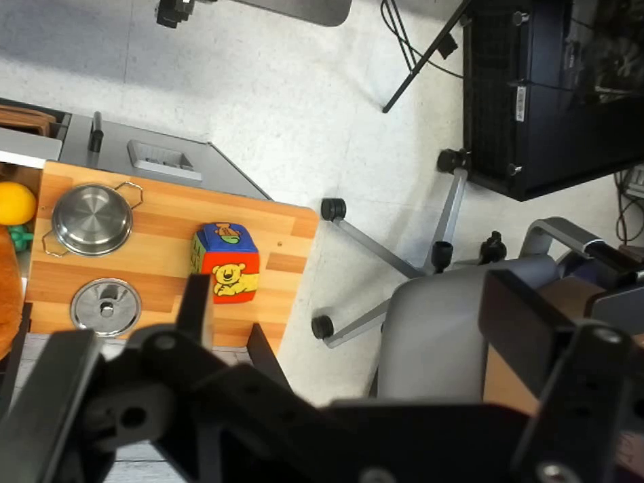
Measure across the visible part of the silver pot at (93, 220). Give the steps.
Actual size ≈ 9.1 cm
Opposite edges: (92, 184), (93, 256)
Size in pixels = √((93 − 92)² + (256 − 184)²) = 72 px
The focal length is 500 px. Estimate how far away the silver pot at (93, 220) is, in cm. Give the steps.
Distance from the camera = focal length × actual size / size in pixels = 500 × 9.1 / 72 = 63.2 cm
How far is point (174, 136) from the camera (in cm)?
127.8
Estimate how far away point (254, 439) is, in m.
0.091
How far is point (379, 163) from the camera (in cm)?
154.8
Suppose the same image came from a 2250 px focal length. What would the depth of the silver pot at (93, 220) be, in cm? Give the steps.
Distance from the camera = focal length × actual size / size in pixels = 2250 × 9.1 / 72 = 284.4 cm
